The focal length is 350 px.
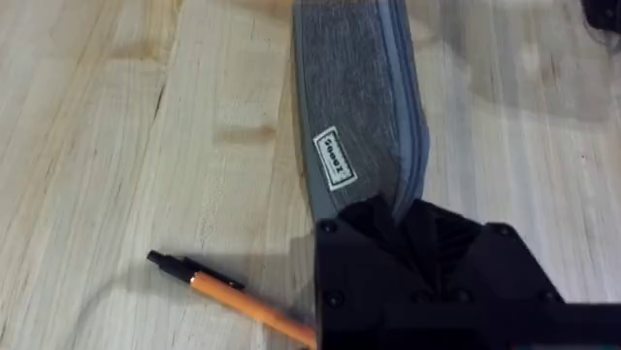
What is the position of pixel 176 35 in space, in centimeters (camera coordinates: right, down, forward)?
(-10.7, -11.6, 28.7)

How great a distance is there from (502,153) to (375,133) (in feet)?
0.483

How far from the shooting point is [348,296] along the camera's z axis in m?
0.108

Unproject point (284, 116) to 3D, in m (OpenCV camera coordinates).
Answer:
(-0.018, -0.049, 0.275)

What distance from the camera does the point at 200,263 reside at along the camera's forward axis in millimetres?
232

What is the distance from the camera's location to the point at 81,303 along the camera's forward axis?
21.8 centimetres

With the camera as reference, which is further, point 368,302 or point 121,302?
point 121,302

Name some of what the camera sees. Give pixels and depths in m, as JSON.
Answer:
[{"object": "orange pen", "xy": [233, 294], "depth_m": 0.221}]

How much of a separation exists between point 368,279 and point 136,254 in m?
0.177

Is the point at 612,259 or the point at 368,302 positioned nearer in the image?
the point at 368,302

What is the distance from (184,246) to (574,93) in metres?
0.354

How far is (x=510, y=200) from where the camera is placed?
276mm

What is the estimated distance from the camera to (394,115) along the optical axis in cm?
19.6

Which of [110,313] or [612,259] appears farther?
[612,259]

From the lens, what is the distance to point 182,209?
0.243 metres

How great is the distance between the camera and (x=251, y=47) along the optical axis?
292 millimetres

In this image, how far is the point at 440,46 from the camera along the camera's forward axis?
0.317 meters

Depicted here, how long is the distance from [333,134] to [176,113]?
0.123 metres
